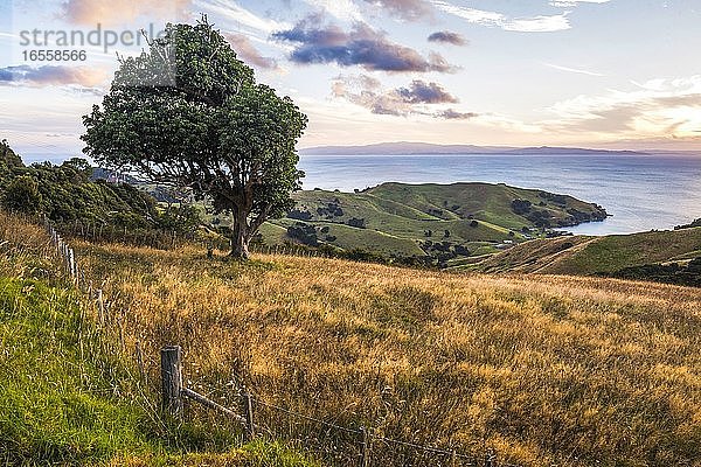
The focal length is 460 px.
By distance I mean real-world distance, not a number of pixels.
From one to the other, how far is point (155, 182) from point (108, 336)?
15.2m

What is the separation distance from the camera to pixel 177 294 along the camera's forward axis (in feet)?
42.7

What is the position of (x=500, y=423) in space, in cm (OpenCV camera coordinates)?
(262, 331, 794)

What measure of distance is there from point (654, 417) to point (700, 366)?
4.99 metres

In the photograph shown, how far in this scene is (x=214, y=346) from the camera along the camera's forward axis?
924 centimetres

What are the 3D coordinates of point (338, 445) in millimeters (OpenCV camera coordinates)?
(-179, 3088, 6633)

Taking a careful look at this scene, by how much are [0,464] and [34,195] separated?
31.6 m

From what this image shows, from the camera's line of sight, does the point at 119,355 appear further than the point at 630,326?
No

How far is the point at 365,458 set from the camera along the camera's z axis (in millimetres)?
5945

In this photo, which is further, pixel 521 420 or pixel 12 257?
pixel 12 257

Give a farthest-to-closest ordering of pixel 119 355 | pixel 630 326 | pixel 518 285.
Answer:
pixel 518 285 → pixel 630 326 → pixel 119 355

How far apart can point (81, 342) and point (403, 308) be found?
34.1 feet

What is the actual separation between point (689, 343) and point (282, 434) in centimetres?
1457

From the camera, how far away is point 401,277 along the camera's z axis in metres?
25.2

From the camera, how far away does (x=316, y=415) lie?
7.33 metres

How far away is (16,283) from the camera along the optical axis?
395 inches

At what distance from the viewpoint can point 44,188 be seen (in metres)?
38.4

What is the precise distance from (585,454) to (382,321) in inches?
284

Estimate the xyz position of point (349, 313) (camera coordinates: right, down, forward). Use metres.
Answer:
(-0.02, 2.44, 13.86)

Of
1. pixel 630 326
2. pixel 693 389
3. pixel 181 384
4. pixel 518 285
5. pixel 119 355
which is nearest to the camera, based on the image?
pixel 181 384

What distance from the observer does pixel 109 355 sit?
308 inches

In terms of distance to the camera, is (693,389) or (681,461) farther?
(693,389)

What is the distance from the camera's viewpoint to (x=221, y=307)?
12289 millimetres
